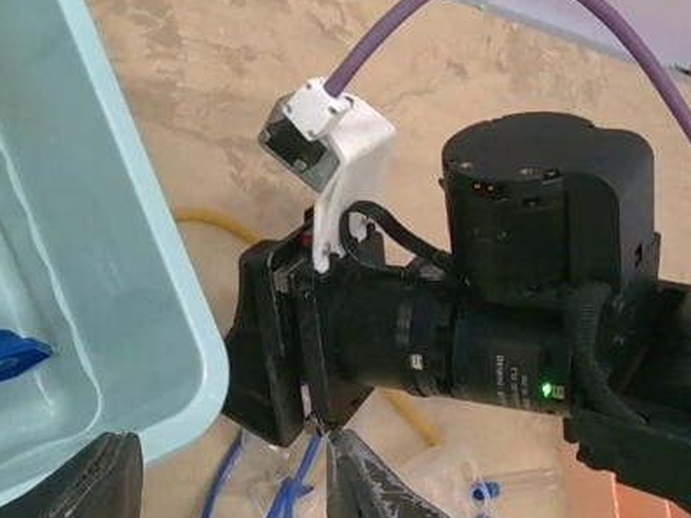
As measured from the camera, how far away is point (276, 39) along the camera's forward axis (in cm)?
55.0

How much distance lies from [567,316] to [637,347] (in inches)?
1.15

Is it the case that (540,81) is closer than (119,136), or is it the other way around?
(119,136)

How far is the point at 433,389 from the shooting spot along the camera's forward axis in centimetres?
32.2

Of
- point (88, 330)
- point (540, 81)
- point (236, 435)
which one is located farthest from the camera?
point (540, 81)

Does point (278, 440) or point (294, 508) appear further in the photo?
point (294, 508)

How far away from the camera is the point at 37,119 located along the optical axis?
0.332 meters

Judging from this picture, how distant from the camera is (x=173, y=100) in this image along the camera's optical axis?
0.482 metres

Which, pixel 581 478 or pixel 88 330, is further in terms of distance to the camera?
pixel 581 478

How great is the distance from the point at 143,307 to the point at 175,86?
0.229m

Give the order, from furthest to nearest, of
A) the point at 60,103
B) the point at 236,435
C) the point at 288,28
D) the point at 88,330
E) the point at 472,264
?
the point at 288,28, the point at 236,435, the point at 88,330, the point at 60,103, the point at 472,264

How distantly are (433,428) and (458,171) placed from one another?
0.295 meters

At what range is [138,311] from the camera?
30.5 centimetres

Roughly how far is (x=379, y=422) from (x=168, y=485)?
0.154 metres

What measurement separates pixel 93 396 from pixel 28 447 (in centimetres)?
4.1

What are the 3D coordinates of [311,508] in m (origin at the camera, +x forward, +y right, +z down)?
(0.444, -0.021, 0.151)

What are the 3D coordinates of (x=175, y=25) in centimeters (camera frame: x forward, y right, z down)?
(50.2, -11.4, -15.4)

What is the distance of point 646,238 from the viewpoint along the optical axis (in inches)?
10.82

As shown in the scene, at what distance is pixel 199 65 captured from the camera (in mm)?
503

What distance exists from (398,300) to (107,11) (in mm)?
291

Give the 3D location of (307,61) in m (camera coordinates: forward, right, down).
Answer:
(0.561, -0.029, -0.143)

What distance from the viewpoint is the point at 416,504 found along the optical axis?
0.103 meters

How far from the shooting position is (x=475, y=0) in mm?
705
